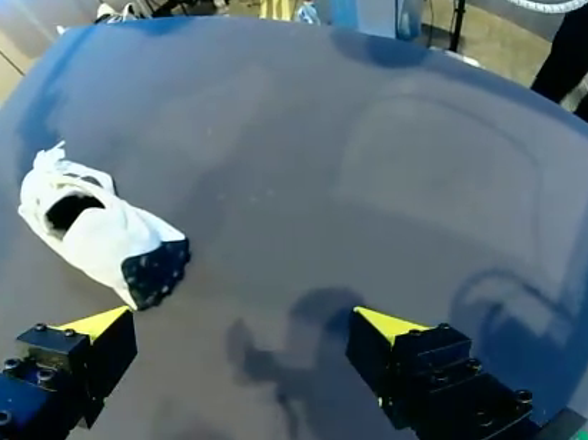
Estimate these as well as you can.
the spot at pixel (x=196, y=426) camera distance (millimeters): 219
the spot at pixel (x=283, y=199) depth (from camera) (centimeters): 29.1
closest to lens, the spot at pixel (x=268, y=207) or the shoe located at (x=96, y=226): shoe located at (x=96, y=226)
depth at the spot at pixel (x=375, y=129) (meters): 0.303
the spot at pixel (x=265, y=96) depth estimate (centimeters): 34.6
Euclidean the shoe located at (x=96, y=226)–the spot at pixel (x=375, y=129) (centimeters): 27.7
